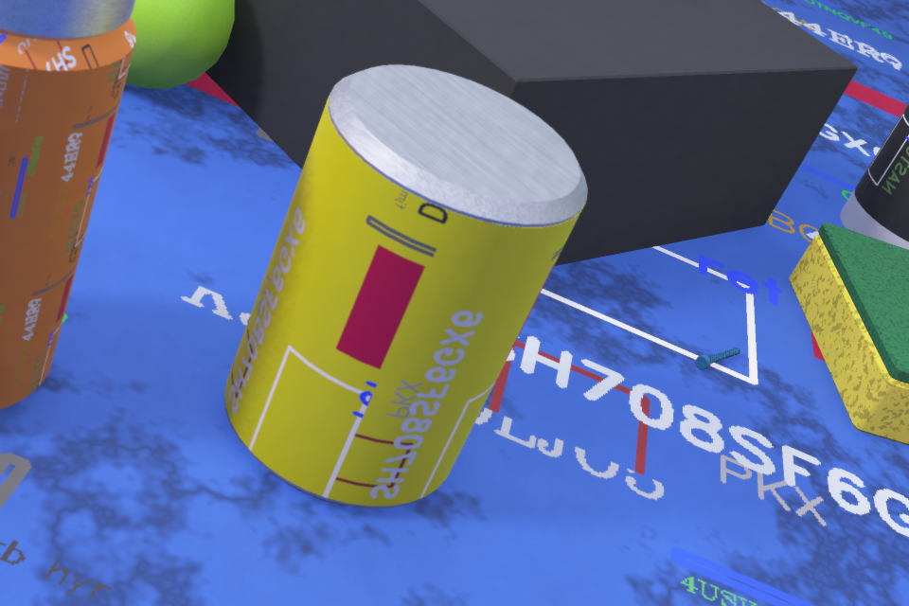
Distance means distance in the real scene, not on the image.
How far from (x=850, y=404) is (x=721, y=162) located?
4.79 inches

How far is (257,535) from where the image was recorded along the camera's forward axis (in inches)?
13.91

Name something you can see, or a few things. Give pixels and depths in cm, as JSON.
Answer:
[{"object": "bolt", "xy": [707, 361], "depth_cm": 51.0}]

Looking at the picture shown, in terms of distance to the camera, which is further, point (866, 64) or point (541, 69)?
point (866, 64)

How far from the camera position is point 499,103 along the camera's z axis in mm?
366

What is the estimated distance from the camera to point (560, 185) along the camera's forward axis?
338mm

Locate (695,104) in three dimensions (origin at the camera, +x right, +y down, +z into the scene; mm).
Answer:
(98, -80, 524)

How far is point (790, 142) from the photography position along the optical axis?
60.5cm

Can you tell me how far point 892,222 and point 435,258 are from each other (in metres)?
0.41

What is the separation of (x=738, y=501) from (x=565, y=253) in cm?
13.3

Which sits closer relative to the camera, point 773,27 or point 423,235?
point 423,235

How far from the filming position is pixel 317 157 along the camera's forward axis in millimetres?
336

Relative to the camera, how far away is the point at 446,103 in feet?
1.16

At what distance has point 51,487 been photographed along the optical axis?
1.115 ft

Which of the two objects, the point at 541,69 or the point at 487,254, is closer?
the point at 487,254

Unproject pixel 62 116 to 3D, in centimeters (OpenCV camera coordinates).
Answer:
(-9.0, -4.3, 29.7)

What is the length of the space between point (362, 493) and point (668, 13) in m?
0.29

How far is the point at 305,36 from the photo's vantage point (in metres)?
0.51
